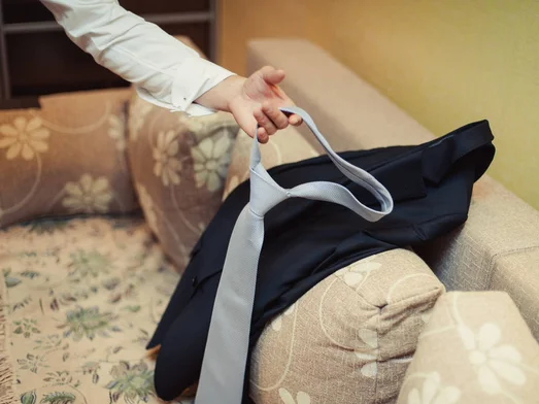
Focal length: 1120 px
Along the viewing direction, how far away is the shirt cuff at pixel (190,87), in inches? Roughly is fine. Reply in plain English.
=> The camera sees the shirt cuff at pixel (190,87) at a depth of 74 in.
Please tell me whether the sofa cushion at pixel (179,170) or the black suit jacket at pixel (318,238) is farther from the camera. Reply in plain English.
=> Measured from the camera, the farther of the sofa cushion at pixel (179,170) and the black suit jacket at pixel (318,238) is the sofa cushion.
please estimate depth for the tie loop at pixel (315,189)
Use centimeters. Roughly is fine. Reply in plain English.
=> From the viewpoint of this photo, the tie loop at pixel (315,189) is 165 cm away.
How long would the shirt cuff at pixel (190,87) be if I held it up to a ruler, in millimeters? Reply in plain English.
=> Tip to tip, the shirt cuff at pixel (190,87) measures about 131 mm.
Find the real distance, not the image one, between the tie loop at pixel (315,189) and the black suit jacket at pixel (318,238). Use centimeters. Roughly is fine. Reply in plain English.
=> The straight-line distance between the tie loop at pixel (315,189) and the black suit jacket at pixel (318,238) is 10 cm.
